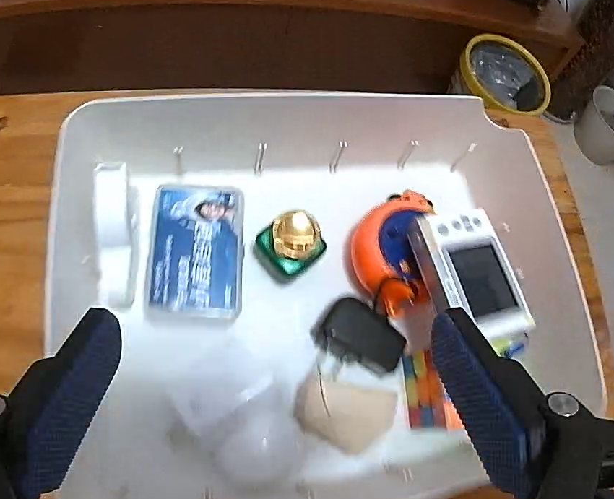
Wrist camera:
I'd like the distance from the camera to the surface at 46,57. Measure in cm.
88.5 centimetres
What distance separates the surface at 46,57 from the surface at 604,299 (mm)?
1705 millimetres
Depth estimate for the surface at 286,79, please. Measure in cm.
109.9 centimetres
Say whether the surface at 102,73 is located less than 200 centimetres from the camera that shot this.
yes
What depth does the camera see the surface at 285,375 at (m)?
0.279 metres
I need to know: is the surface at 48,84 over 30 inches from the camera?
yes
